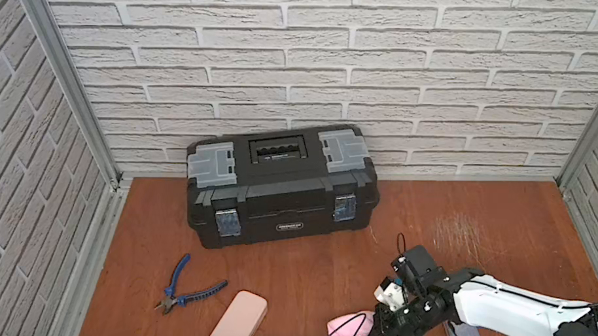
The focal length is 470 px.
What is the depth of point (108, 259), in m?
1.07
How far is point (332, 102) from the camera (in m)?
1.10
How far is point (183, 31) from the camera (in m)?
0.97
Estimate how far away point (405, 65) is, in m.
1.03
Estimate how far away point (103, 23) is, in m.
0.95
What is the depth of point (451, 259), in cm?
107.4
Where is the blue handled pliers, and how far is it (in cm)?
(171, 299), 98.5 cm
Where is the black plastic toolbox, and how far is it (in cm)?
(249, 185), 97.2 cm
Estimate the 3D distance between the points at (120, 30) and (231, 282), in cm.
56.7
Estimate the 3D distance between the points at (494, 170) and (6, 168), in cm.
111.0
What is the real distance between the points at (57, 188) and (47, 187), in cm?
3.9
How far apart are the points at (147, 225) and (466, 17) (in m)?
0.84
